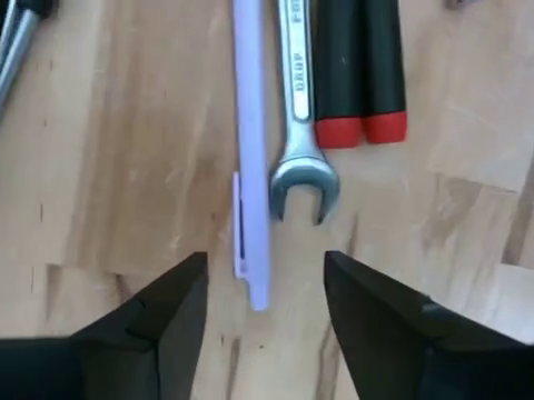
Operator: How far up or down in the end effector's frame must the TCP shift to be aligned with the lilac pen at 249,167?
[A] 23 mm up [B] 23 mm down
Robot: A
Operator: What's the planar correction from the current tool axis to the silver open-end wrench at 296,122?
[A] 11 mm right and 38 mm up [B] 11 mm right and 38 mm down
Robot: A
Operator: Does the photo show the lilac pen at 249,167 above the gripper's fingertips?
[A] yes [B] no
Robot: A
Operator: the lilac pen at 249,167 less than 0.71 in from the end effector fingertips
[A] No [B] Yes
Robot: A
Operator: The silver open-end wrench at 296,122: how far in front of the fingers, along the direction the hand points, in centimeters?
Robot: 2.9 cm
